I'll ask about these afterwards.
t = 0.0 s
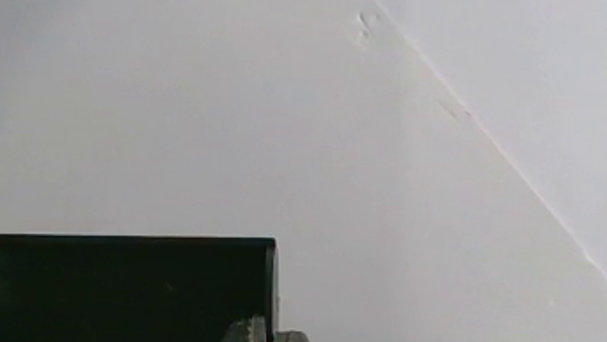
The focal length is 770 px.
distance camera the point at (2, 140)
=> Around 83 cm.
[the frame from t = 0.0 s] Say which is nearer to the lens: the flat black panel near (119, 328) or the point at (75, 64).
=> The flat black panel near (119, 328).
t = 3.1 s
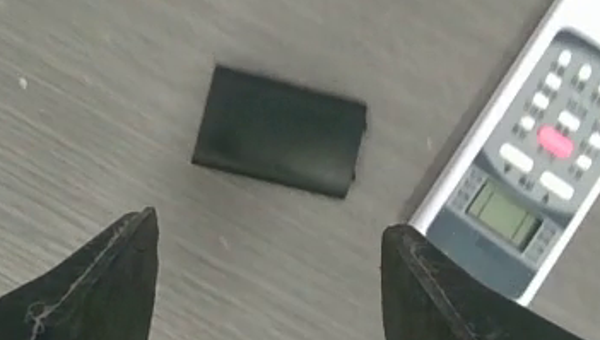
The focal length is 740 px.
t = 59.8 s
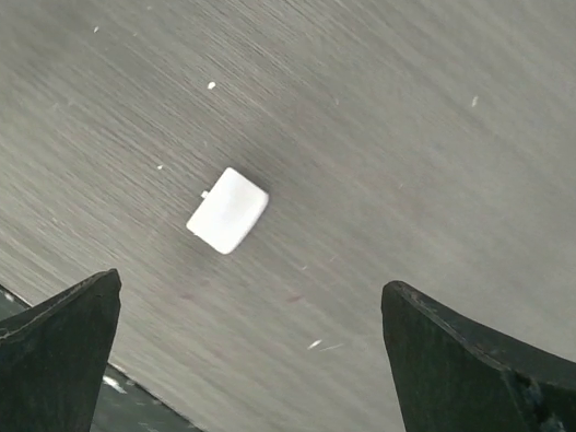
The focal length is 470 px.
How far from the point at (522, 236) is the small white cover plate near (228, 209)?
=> Around 20 cm.
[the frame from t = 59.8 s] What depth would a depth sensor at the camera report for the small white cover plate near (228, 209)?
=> Around 31 cm.
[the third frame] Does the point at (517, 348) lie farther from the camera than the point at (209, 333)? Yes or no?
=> No.
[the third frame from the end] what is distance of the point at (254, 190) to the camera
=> Around 79 cm.
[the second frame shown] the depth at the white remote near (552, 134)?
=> Around 28 cm.
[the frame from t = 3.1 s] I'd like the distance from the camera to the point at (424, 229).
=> Around 28 cm.
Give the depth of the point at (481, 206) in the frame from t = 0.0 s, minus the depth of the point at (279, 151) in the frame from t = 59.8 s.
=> 45 cm.
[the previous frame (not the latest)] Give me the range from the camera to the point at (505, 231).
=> Around 28 cm.
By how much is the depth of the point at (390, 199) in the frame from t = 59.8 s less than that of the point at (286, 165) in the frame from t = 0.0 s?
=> 47 cm.
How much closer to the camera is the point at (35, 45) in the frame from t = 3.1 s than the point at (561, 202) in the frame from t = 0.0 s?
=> 48 cm.
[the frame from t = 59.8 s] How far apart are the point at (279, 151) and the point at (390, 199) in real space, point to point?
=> Around 8 cm.
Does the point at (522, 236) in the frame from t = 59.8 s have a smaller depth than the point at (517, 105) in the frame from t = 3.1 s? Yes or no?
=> No.
